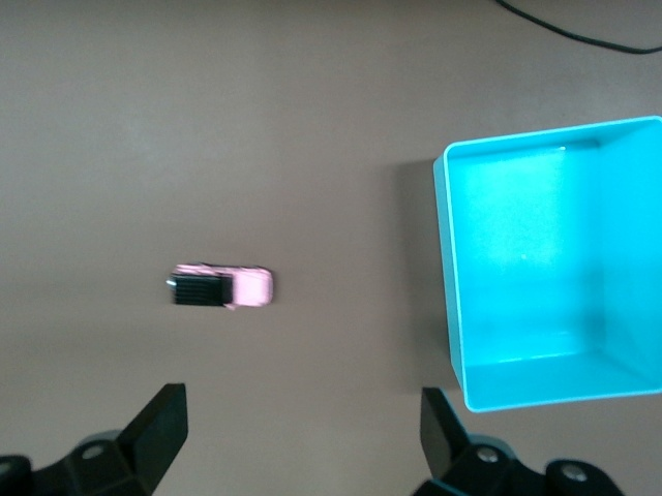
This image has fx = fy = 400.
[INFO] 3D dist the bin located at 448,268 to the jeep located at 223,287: 30 cm
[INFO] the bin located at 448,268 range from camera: 51 cm
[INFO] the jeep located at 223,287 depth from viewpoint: 55 cm
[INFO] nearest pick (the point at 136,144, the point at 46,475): the point at 46,475
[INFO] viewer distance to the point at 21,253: 57 cm
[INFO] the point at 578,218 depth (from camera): 54 cm
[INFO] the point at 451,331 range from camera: 54 cm
